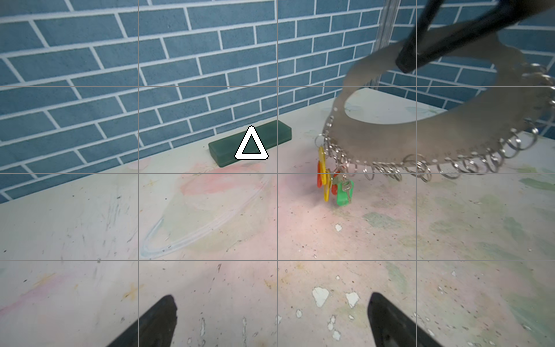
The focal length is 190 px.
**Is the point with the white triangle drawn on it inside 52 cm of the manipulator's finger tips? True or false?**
true

